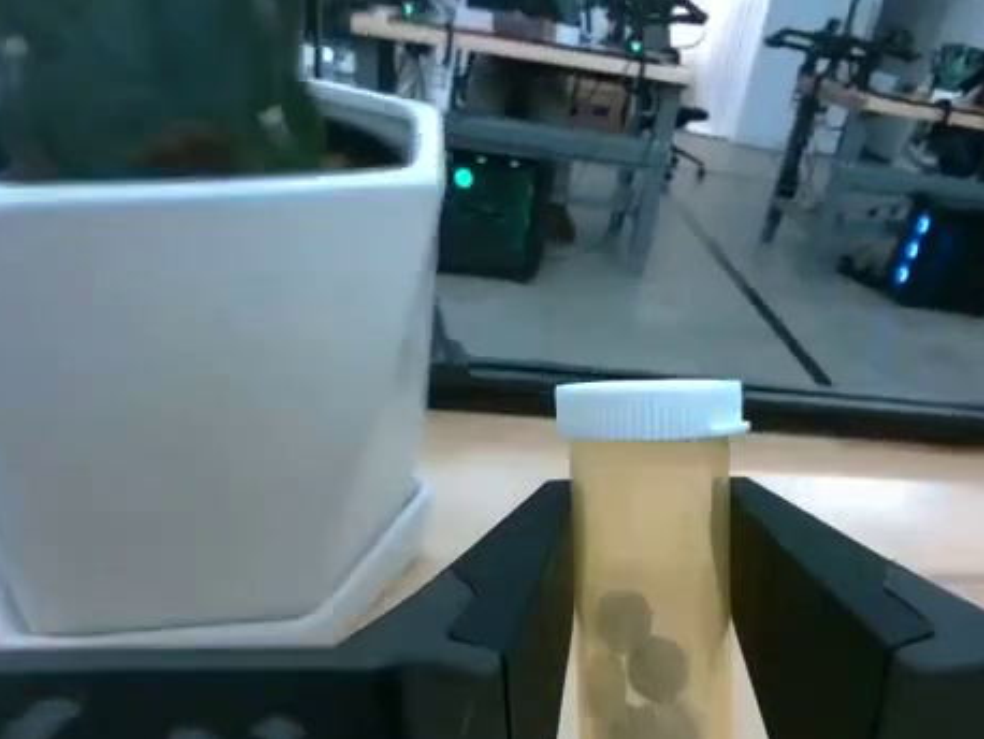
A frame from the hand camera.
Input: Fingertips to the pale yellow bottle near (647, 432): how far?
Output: 2.1 cm.
